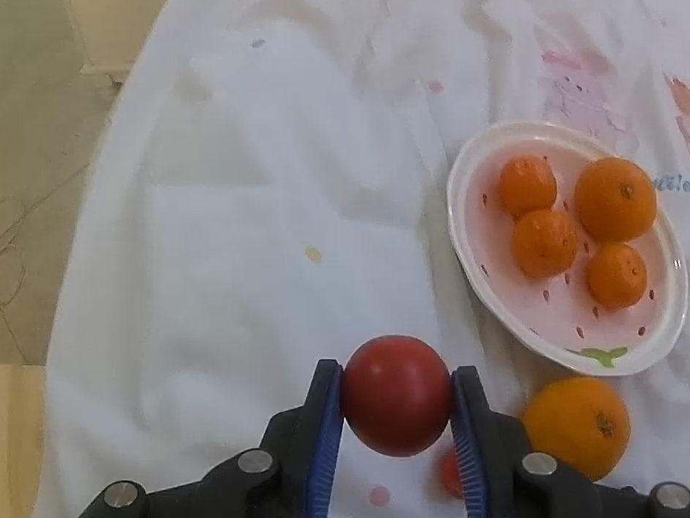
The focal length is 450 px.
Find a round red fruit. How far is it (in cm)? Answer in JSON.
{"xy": [396, 405], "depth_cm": 10.5}
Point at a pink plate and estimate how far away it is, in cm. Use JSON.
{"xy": [648, 354], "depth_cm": 25.6}
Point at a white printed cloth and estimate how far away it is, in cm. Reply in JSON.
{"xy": [318, 122], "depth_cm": 28.3}
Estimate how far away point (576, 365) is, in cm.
23.8
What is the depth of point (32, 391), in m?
0.445
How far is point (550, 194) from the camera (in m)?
0.285
